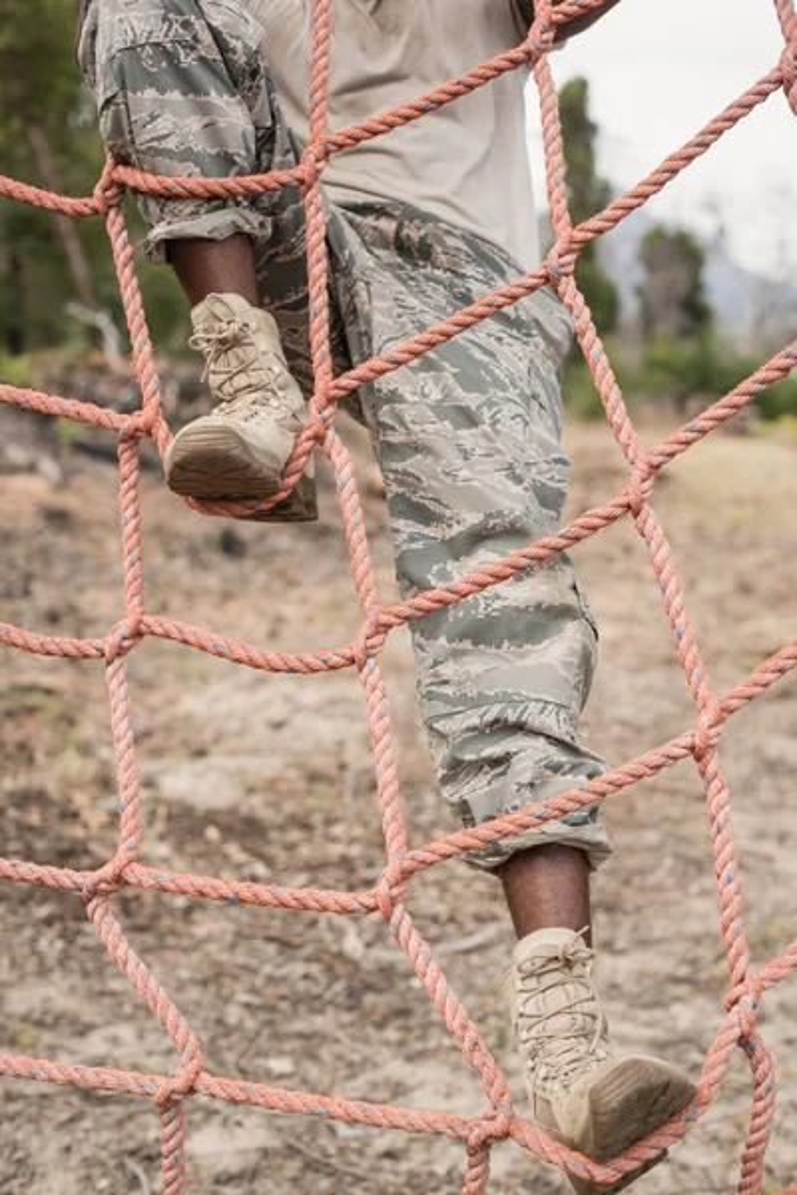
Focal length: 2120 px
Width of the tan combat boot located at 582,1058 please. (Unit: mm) Around 121 millimeters
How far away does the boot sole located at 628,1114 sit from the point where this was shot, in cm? Around 188.1 centimeters
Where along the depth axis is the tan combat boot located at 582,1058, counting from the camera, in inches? Around 77.4 inches
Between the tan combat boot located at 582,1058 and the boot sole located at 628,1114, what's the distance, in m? Around 0.096 meters
